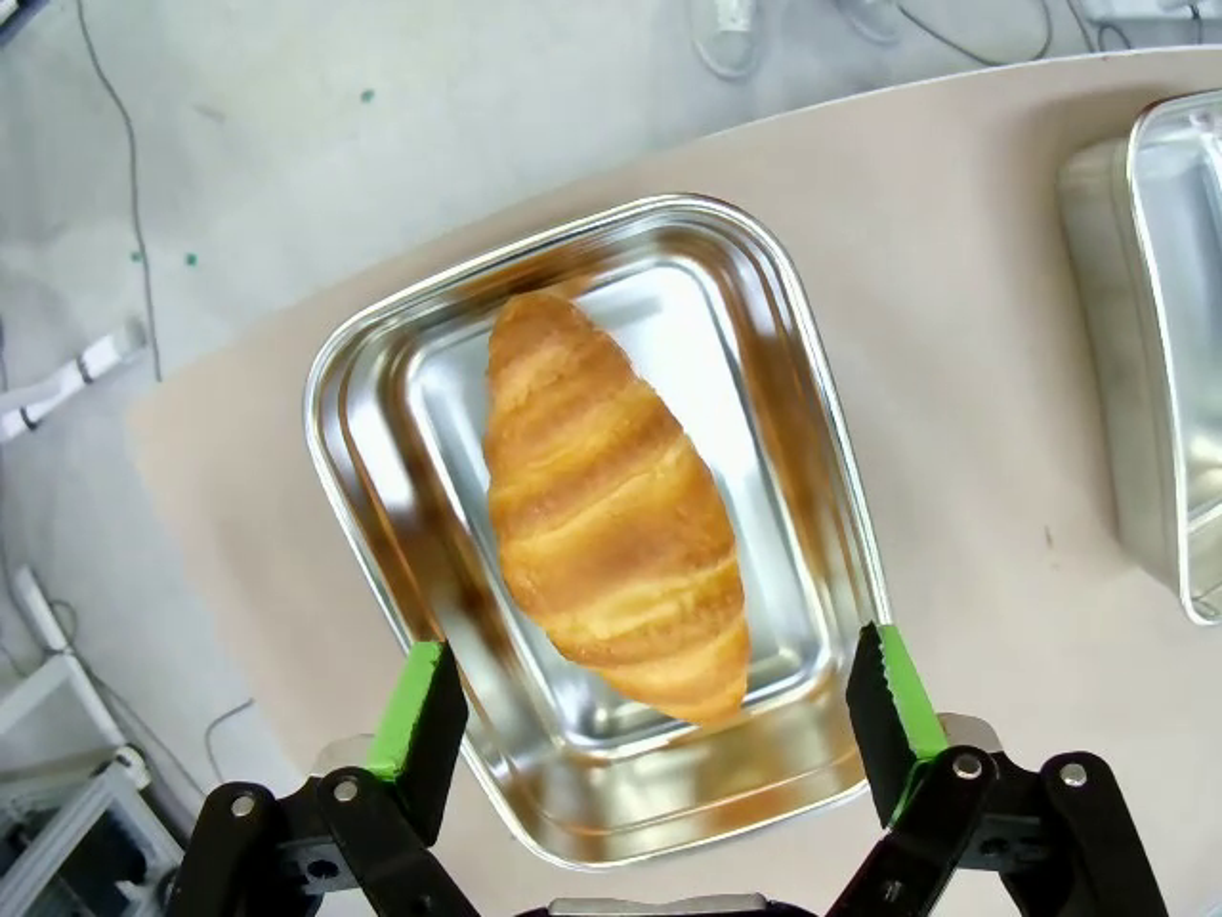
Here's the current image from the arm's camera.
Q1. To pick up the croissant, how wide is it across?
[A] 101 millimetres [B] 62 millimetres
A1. B

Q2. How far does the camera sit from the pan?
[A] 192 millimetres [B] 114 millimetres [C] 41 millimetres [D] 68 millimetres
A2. A

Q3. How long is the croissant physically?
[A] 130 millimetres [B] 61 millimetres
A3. A

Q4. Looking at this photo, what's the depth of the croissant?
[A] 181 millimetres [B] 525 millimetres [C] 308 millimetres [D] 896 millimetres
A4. A

